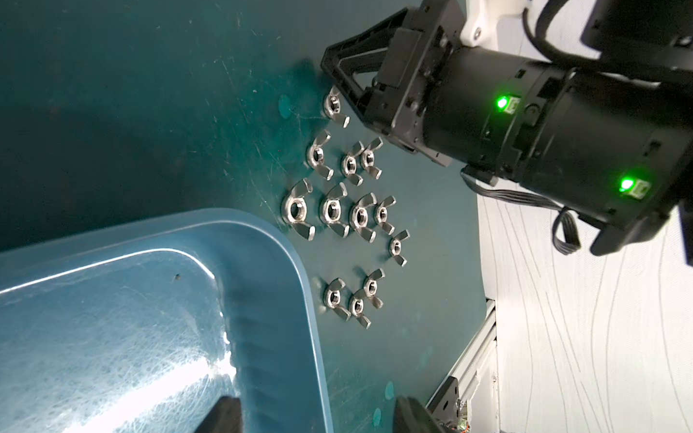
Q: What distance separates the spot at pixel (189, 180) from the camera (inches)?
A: About 6.7 inches
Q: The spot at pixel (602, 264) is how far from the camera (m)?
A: About 0.508 meters
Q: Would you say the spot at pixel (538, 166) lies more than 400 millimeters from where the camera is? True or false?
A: False
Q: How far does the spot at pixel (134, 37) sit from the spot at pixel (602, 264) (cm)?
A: About 61.2 centimeters
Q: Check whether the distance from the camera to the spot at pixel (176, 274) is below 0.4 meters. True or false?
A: True
